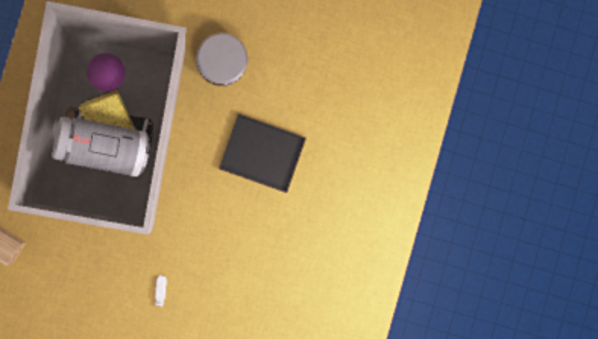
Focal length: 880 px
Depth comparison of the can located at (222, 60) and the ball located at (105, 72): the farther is the can.
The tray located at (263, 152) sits 1.5 meters from the camera.
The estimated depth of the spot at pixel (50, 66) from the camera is 1.3 meters.
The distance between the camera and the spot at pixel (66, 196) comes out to 1.4 meters.
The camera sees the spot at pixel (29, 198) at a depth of 1.3 meters.
